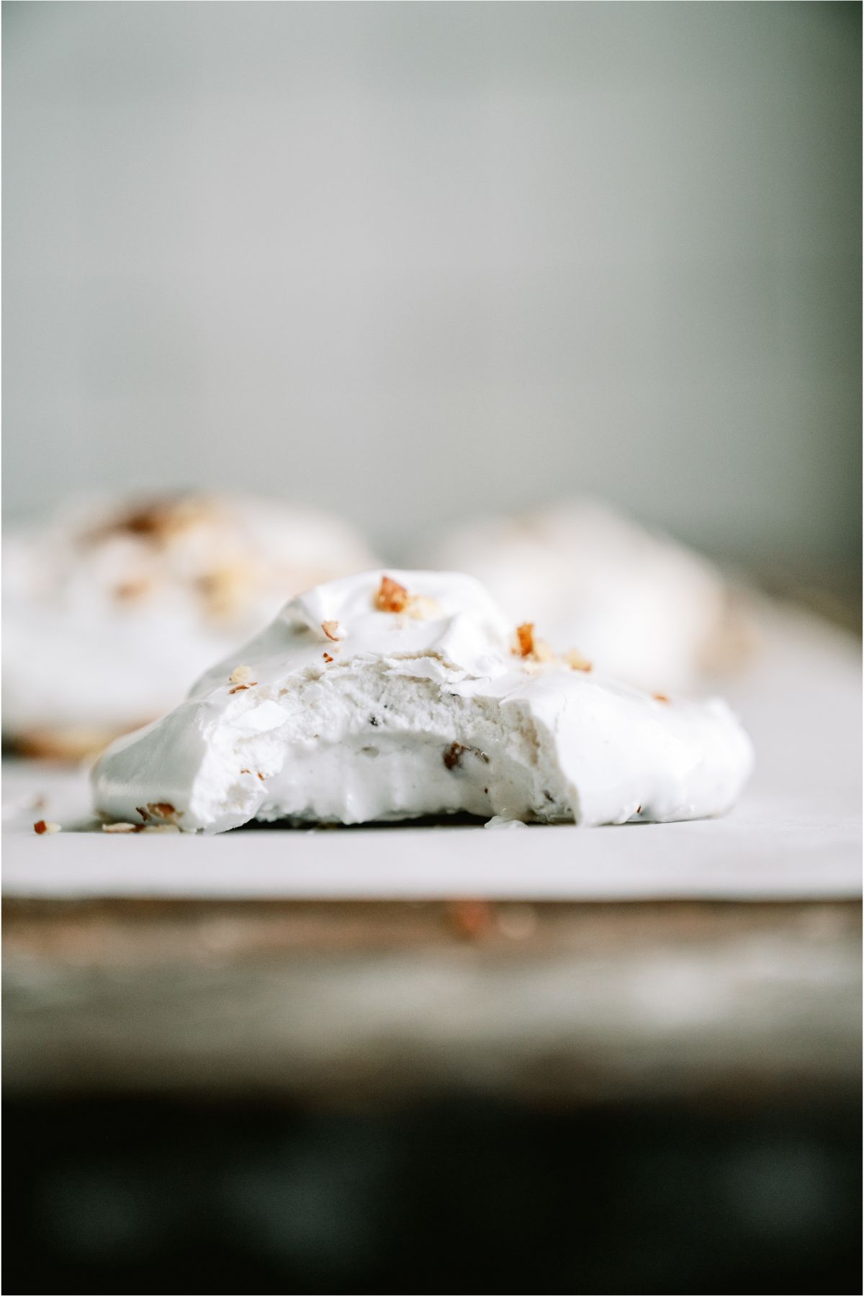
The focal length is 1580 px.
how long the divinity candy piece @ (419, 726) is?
About 0.071 m.

